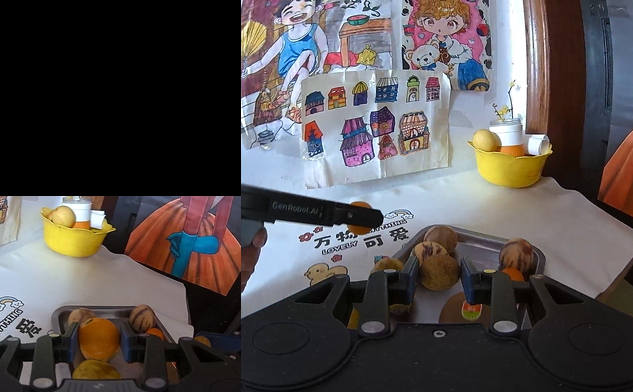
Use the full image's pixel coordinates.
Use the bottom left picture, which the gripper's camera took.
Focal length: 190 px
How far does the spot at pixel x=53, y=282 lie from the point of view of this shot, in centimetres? 39.5 cm
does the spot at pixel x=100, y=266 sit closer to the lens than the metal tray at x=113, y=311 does nope
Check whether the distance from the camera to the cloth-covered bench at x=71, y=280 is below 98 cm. yep
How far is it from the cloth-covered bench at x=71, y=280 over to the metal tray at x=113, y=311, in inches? 5.2 in
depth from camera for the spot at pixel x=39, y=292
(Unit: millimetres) 351 mm
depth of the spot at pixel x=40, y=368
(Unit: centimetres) 6.7 cm
